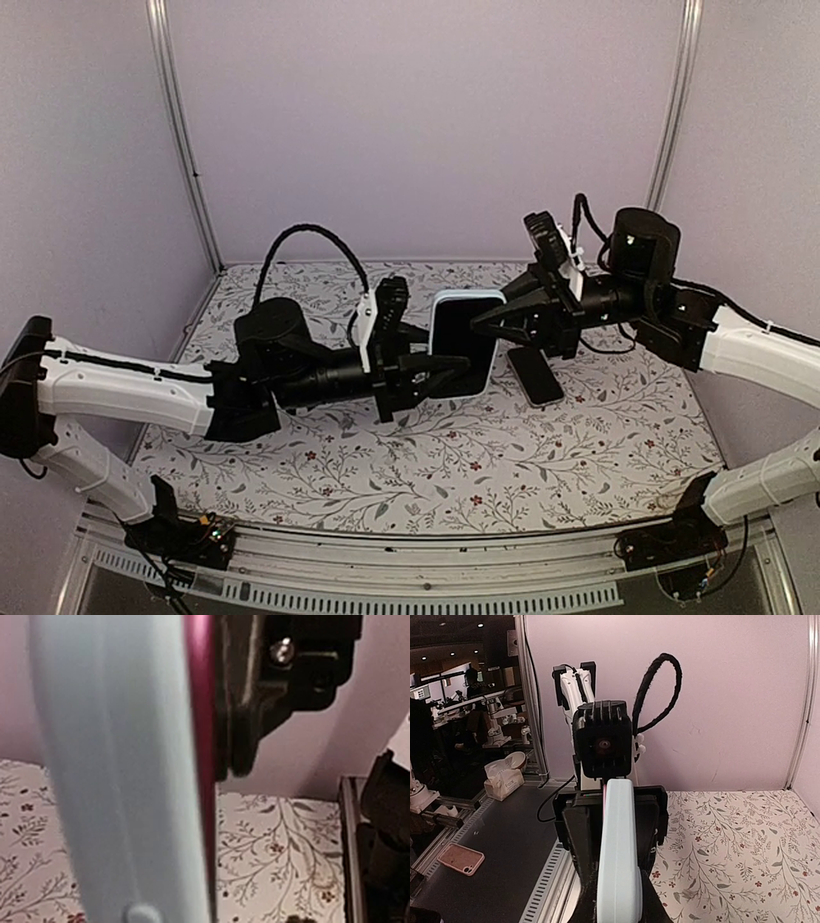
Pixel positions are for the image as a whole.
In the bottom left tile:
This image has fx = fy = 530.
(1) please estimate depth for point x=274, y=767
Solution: 74.8 centimeters.
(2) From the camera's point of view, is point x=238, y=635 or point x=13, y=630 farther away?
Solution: Point x=13, y=630.
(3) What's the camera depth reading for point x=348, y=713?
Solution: 68.8 centimeters.
